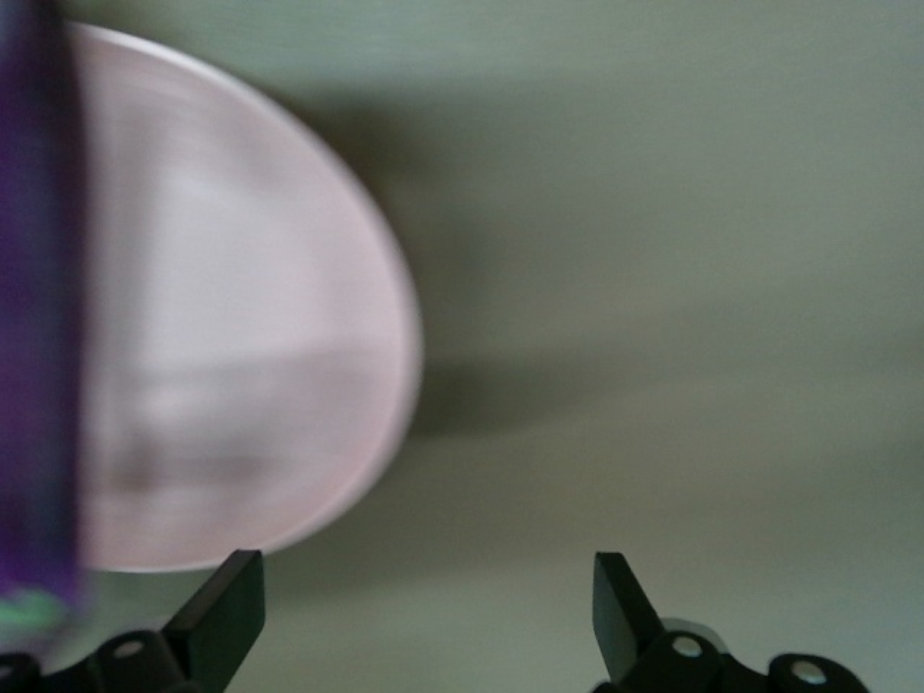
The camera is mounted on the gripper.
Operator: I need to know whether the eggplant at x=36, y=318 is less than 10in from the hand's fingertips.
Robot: yep
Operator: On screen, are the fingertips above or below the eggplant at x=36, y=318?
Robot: below
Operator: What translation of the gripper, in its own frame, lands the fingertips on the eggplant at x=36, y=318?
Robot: 4.7in to the left, 2.8in up and 0.3in forward
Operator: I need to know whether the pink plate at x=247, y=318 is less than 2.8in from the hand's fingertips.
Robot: nope
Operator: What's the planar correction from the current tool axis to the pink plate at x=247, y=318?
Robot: 2.8in to the left and 2.8in up
